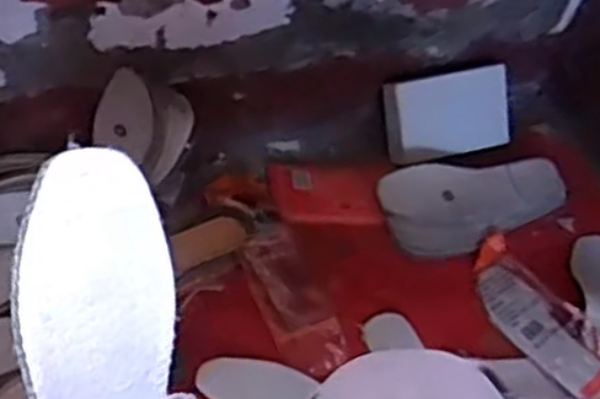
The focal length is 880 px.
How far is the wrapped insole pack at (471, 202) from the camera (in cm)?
107.5
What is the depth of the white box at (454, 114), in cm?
110.0
